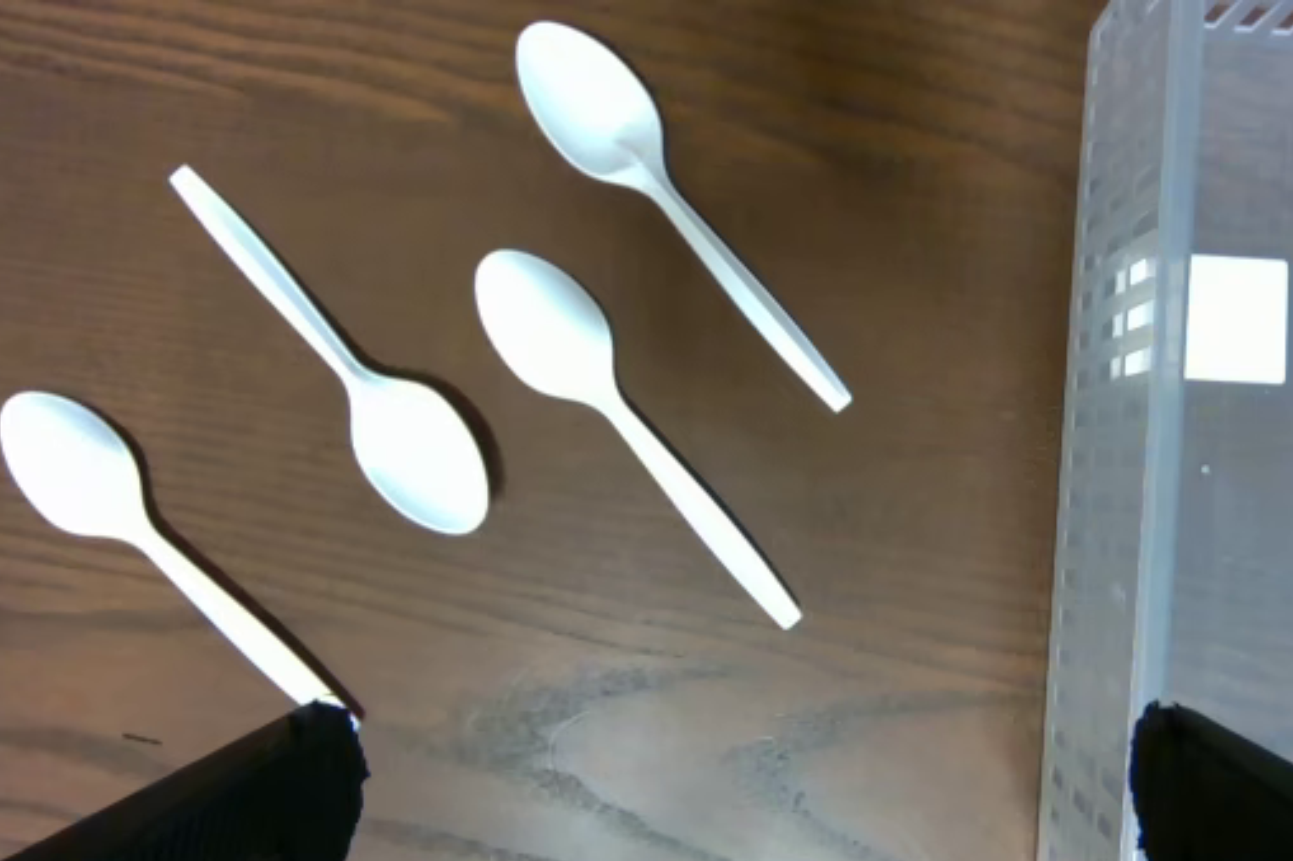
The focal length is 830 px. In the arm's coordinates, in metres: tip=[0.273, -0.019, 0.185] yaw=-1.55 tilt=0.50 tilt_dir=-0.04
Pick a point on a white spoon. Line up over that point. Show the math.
White spoon: at (542, 316)
Spot straight below the gripper: (714, 578)
Offset right in the picture ≈ -0.062 m
Offset up in the picture ≈ 0.091 m
Picture right, in the arm's axes = (cos(yaw), sin(yaw)) = (cos(-1.55), sin(-1.55)) = (0.021, -1.000)
Picture up, in the arm's axes = (-sin(yaw), cos(yaw)) = (1.000, 0.021)
Move = offset right * picture right + offset up * picture up = -0.062 * (0.021, -1.000) + 0.091 * (1.000, 0.021) = (0.090, 0.064) m
Target = tip + move = (0.273, -0.019) + (0.090, 0.064) = (0.363, 0.045) m
Distance to move = sqrt(0.090^2 + 0.064^2) = 0.110 m
Lined up already (within 0.02 m)? 0.110 >= 0.02, so no
